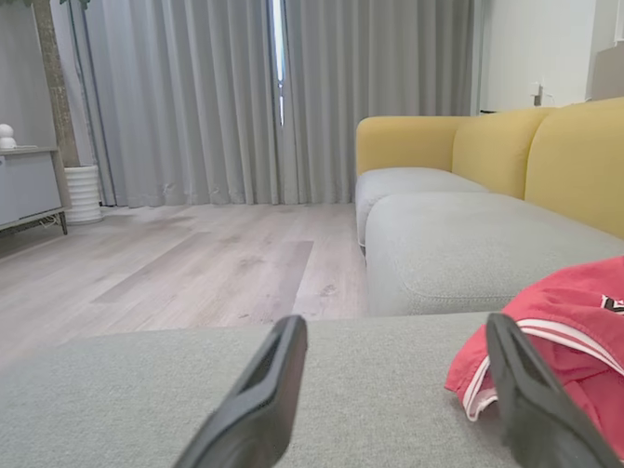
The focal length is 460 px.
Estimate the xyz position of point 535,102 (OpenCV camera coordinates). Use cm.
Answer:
(116.3, -69.6, 231.1)

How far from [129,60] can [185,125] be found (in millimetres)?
586

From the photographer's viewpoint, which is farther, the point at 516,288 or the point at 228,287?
the point at 228,287

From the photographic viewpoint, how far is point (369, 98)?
145.42 inches

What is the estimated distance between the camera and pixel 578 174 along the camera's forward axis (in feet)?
4.067

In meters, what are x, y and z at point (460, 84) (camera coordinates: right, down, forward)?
(1.178, -1.189, 3.615)

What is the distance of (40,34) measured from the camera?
312.4 centimetres

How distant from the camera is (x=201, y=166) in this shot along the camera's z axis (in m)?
3.913

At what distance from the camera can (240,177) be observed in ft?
12.818

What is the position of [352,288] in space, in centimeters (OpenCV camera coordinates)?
(15.5, 20.8, 172.1)

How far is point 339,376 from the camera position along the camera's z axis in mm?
363

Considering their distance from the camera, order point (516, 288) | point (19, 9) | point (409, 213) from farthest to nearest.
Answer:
point (19, 9)
point (409, 213)
point (516, 288)

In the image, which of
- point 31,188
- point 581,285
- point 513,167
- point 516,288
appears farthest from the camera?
point 31,188

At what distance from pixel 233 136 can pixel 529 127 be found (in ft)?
8.555

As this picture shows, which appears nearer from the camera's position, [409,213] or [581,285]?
[581,285]

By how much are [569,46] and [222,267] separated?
181.0 cm

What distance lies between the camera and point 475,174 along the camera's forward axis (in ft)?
7.466

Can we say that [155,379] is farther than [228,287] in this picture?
No

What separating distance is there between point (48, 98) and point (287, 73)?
1.604 meters

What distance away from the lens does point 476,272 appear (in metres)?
0.718

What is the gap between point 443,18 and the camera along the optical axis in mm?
3538

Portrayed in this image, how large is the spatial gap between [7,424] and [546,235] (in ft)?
2.945

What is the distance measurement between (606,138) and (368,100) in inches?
107.41
